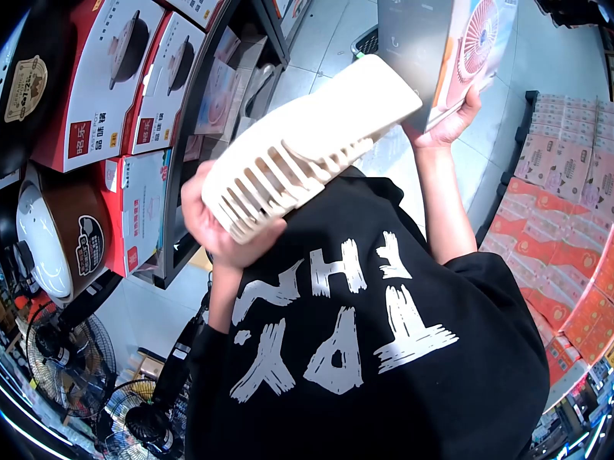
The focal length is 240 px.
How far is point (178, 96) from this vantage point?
1.082ft

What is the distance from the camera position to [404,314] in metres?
0.190

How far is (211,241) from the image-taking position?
22.1 cm

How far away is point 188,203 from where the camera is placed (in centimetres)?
18.9

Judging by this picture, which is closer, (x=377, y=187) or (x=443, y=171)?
(x=443, y=171)

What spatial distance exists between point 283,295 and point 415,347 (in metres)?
0.150

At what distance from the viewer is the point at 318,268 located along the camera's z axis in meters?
0.275

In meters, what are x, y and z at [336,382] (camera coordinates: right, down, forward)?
(0.023, 0.122, 0.160)

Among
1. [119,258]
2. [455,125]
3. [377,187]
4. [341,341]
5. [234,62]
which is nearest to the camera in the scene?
[341,341]

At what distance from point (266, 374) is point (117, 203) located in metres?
0.341

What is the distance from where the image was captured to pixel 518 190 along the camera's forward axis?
3.408 ft

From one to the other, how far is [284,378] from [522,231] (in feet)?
4.953

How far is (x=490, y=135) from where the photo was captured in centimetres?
119.6

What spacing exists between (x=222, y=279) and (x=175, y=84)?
1.101 ft

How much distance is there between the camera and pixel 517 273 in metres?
0.901

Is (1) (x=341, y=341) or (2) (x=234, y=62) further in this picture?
(2) (x=234, y=62)

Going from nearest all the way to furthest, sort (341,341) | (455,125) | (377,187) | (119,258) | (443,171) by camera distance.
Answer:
(341,341) → (455,125) → (443,171) → (119,258) → (377,187)

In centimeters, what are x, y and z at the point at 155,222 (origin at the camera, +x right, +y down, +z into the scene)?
(-31.6, -1.6, 41.9)

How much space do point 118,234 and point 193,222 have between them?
250mm

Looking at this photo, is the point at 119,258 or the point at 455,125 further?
the point at 119,258

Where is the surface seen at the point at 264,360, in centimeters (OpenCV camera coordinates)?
(-4.0, 12.0, 19.1)

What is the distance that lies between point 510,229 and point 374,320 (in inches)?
58.53

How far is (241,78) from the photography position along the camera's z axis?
0.638 metres
